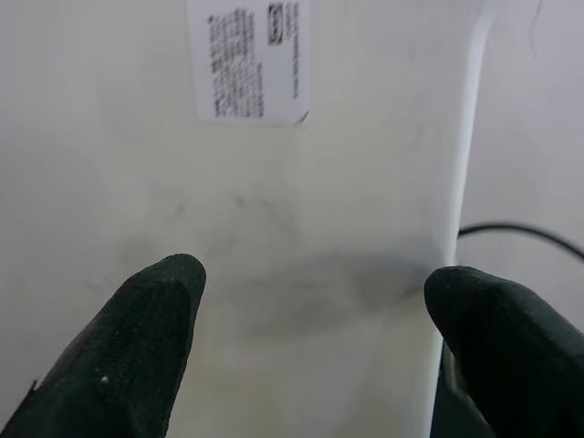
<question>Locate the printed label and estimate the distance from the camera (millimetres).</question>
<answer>251,60, 101 millimetres</answer>
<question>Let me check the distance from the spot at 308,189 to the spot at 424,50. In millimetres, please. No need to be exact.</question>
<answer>50 millimetres</answer>
